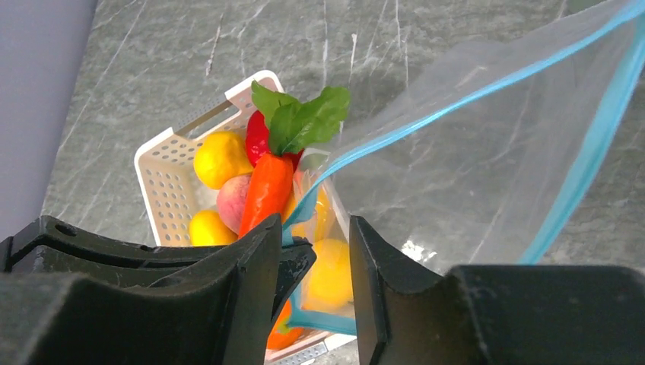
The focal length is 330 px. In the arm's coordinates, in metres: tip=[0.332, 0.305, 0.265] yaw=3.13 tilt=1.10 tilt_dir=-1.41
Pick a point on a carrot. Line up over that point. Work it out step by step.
Carrot: pixel (271, 176)
Going straight down, the gripper lands at: (393, 238)
Error right in the picture ≈ -0.104 m
Error up in the picture ≈ 0.059 m
Picture right, in the arm's axes = (cos(yaw), sin(yaw)) = (cos(3.13), sin(3.13)) = (-1.000, 0.012)
Picture up, in the arm's axes = (-sin(yaw), cos(yaw)) = (-0.012, -1.000)
Move = error right × picture right + error up × picture up = -0.104 × (-1.000, 0.012) + 0.059 × (-0.012, -1.000) = (0.103, -0.060) m
Target = tip + move = (0.332, 0.305) + (0.103, -0.060) = (0.435, 0.245) m
Distance to move = √(0.103² + (-0.060)²) = 0.119 m
Lined up already (within 0.02 m)? 0.119 ≥ 0.02, so no
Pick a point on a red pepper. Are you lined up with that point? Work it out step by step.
Red pepper: pixel (256, 127)
Going straight down, the gripper lands at: (393, 238)
Error right in the picture ≈ -0.141 m
Error up in the picture ≈ 0.126 m
Picture right, in the arm's axes = (cos(yaw), sin(yaw)) = (cos(3.13), sin(3.13)) = (-1.000, 0.012)
Picture up, in the arm's axes = (-sin(yaw), cos(yaw)) = (-0.012, -1.000)
Move = error right × picture right + error up × picture up = -0.141 × (-1.000, 0.012) + 0.126 × (-0.012, -1.000) = (0.139, -0.128) m
Target = tip + move = (0.332, 0.305) + (0.139, -0.128) = (0.471, 0.177) m
Distance to move = √(0.139² + (-0.128)²) = 0.189 m
Lined up (within 0.02 m)? 0.189 ≥ 0.02, so no
